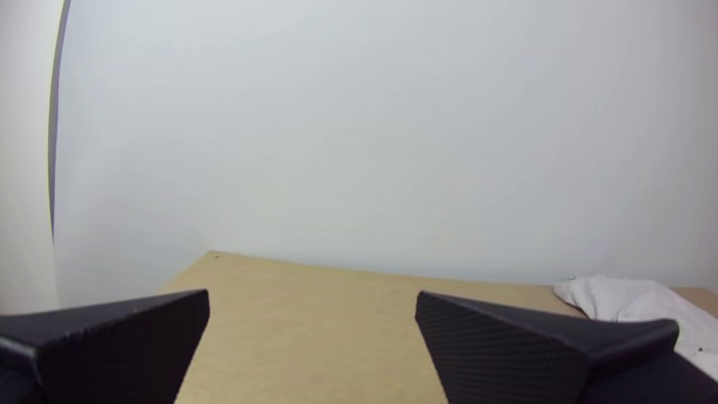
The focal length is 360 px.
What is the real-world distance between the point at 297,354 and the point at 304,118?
0.364 metres

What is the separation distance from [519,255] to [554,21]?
1.469ft

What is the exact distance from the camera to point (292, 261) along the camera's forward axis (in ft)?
1.906

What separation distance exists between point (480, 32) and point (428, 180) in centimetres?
27.7

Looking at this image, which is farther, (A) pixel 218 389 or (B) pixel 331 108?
(B) pixel 331 108

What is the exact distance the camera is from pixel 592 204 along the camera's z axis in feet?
1.948

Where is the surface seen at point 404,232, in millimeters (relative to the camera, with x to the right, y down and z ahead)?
(75, 50, 584)

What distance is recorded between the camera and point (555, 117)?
0.563 metres

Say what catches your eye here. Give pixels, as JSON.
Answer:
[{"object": "shirt", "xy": [697, 334]}]

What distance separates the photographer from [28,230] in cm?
56.9

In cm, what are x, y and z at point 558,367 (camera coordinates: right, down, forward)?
(3.5, 2.7, 4.8)

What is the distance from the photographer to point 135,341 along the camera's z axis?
5.9cm

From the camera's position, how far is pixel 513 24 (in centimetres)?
53.3

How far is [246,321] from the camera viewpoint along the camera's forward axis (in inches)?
14.50

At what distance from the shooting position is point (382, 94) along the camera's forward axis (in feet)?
1.798

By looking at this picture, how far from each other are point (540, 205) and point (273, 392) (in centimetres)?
54.0

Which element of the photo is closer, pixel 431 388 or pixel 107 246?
pixel 431 388

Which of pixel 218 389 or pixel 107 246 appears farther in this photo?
pixel 107 246
